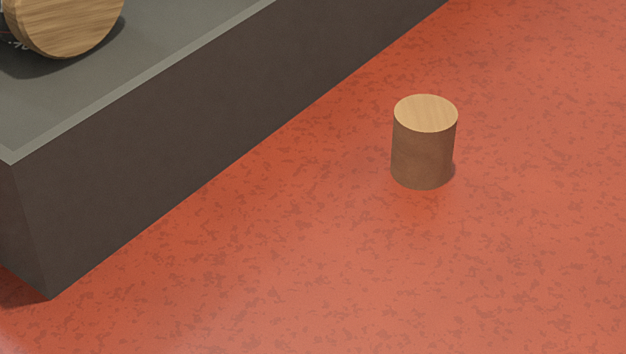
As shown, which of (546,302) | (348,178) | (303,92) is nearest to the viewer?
(546,302)

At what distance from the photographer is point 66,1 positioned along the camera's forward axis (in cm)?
48.0

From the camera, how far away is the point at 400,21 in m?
0.52

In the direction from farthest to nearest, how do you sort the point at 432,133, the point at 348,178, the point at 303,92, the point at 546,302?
the point at 303,92 → the point at 348,178 → the point at 432,133 → the point at 546,302

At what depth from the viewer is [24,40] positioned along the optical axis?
0.47m

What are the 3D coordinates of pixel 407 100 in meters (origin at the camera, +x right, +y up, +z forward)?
(0.044, 0.036, 0.425)

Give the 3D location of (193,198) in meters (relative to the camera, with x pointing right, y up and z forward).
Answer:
(-0.057, -0.010, 0.427)

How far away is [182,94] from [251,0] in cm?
18.2

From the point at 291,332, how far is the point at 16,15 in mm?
225

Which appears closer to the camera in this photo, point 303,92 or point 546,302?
point 546,302

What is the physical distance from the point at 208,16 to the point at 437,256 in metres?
0.23

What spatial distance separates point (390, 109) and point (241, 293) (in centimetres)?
14.7

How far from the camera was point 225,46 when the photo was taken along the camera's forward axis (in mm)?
402

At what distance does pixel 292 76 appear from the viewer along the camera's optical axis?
456 millimetres

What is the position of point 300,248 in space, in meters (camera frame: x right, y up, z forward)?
(-0.005, -0.032, 0.402)

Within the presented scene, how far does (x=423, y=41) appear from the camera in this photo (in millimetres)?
528

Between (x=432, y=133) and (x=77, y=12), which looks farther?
(x=77, y=12)

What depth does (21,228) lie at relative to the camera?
356 millimetres

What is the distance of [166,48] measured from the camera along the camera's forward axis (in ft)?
1.70

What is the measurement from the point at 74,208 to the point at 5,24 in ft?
0.52

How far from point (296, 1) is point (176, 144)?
0.09 m

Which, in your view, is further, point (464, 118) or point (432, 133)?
point (464, 118)

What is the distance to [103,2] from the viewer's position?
19.77 inches
